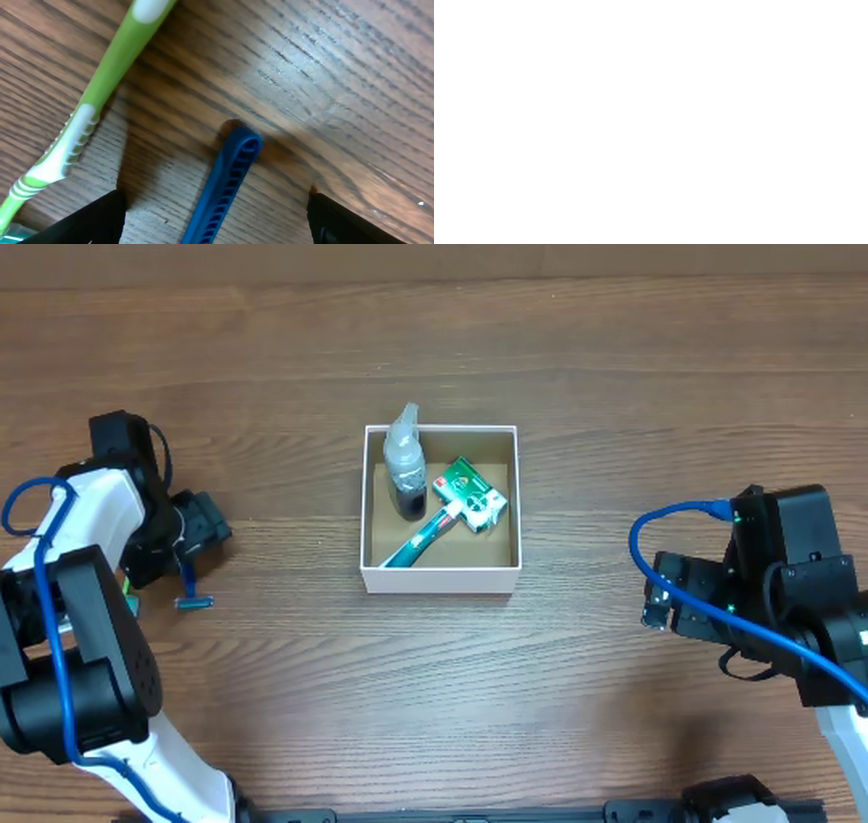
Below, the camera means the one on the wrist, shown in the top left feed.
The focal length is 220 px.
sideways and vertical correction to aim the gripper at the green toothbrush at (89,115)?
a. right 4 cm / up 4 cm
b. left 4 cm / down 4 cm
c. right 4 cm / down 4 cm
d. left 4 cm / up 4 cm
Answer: d. left 4 cm / up 4 cm
